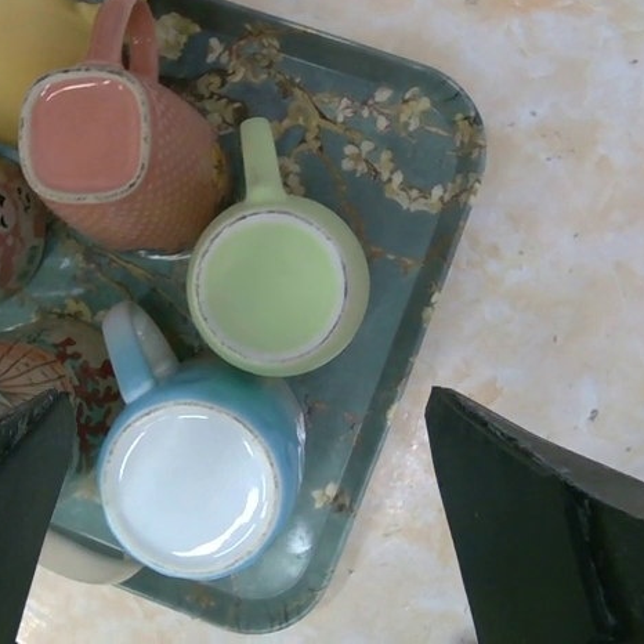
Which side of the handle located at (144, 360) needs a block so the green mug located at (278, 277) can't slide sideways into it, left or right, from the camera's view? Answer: right
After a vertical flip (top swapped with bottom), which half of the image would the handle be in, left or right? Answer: left
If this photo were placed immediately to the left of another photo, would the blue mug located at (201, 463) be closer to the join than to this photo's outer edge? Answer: no
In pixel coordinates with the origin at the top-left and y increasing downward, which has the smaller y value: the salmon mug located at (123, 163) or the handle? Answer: the salmon mug
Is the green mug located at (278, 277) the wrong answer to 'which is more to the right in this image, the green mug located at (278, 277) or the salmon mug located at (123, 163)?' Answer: no
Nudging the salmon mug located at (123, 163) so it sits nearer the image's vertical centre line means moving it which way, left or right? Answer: right
